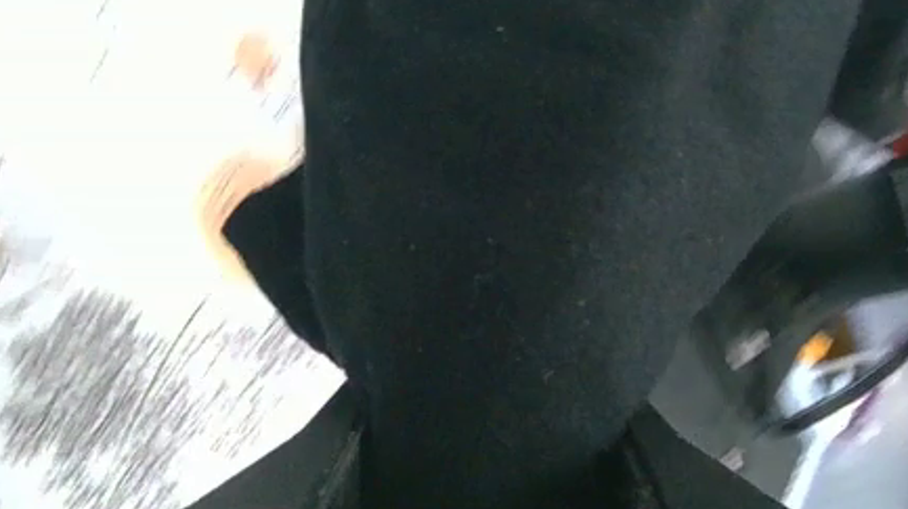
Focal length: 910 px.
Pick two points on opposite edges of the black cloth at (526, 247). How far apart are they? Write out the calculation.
Real size ≈ 5.4 cm
Opposite edges: (307, 138), (684, 326)
Apparent size = √((684 − 307)² + (326 − 138)²) = 421 px
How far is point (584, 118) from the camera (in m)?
0.102
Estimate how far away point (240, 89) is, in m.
0.264
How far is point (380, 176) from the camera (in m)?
0.109
